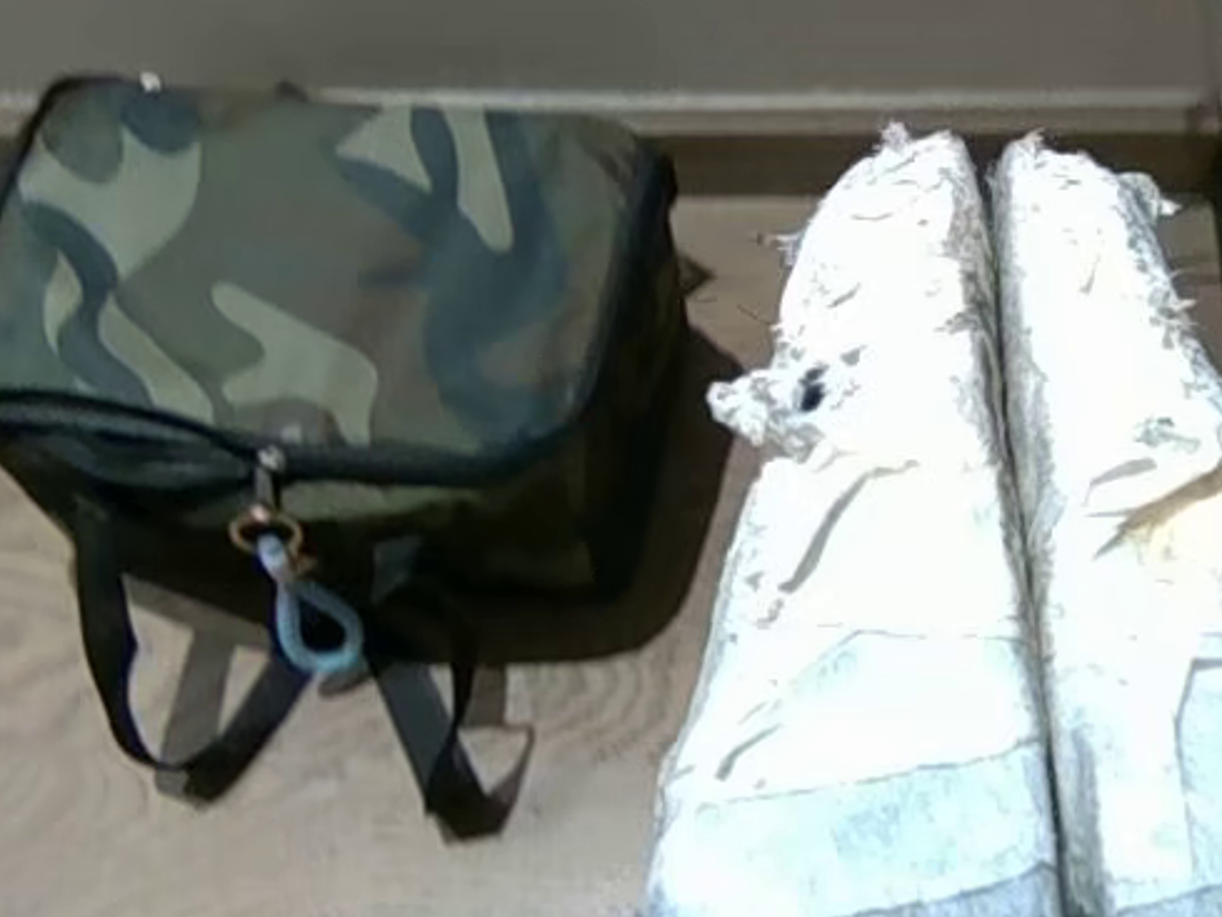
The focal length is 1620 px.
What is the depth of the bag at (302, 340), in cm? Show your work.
Real size ≈ 32.3 cm
Edges: (249, 761), (333, 102)
Apparent size = √((333 - 249)² + (761 - 102)²) = 664 px
Depth = focal length · real size / apparent size = 1620 · 32.3 / 664 = 78.8 cm
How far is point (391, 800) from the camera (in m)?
0.767
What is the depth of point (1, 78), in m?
0.959
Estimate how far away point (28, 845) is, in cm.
75.9
